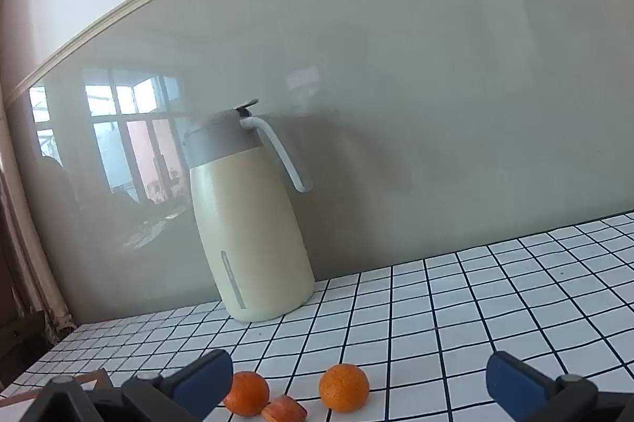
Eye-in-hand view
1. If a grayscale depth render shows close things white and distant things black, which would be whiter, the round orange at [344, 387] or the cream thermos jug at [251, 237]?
The round orange.
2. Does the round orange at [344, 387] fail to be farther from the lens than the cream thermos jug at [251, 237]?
Yes.
